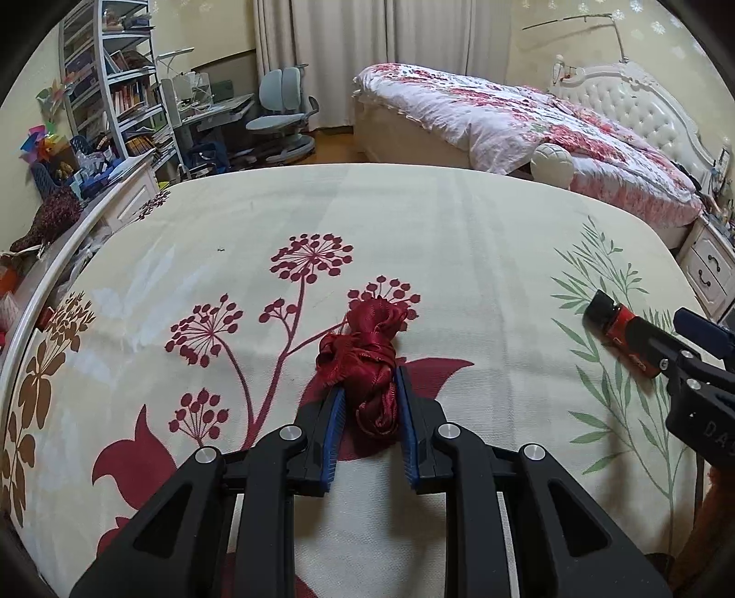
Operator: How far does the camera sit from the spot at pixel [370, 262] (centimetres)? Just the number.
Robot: 18.2
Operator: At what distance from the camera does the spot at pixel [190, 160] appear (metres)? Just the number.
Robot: 1.379
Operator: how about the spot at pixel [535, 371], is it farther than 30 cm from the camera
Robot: No
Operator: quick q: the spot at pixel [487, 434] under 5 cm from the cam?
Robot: No
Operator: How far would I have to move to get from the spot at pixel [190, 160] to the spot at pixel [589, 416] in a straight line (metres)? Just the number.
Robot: 2.074
